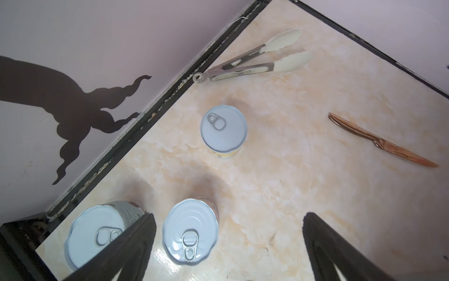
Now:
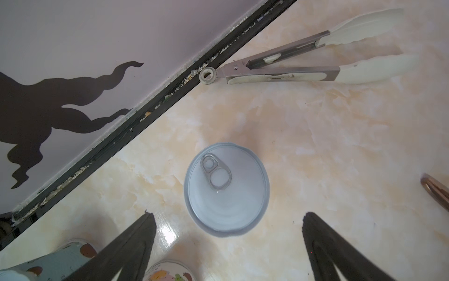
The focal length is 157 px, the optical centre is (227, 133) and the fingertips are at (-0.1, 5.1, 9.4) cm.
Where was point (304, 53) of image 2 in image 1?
[254, 58]
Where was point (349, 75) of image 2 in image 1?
[280, 66]
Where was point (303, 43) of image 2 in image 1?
[252, 52]
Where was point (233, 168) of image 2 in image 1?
[225, 118]
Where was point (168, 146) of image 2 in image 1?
[179, 126]
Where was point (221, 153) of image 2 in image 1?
[217, 111]
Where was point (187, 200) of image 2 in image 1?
[203, 140]
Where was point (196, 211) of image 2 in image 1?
[210, 144]
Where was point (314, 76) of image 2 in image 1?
[262, 69]
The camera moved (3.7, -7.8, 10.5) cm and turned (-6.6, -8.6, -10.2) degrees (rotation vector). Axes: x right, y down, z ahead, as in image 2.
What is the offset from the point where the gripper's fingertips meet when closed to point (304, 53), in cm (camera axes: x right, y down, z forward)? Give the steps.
In image 1: (254, 58)
Lens distortion: small, but non-square pixels can throw off triangulation
Estimated depth ≈ 20.8 cm
Right of the camera ≈ 10.3 cm
Down from the camera ≈ -9.8 cm
From the fingertips = (right, down, depth) - fingertips = (10.3, -9.8, 20.8) - (-0.1, 5.1, 9.4) = (10.4, -14.9, 11.4) cm
Between the fingers? no
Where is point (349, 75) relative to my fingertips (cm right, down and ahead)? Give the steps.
In image 1: (280, 66)
Lens distortion: small, but non-square pixels can throw off triangulation
Estimated depth ≈ 19.1 cm
Right of the camera ≈ 14.9 cm
Down from the camera ≈ -6.6 cm
From the fingertips = (right, down, depth) - fingertips = (14.9, -6.6, 19.1) - (-0.1, 5.1, 9.4) = (15.0, -11.7, 9.7) cm
Between the fingers? no
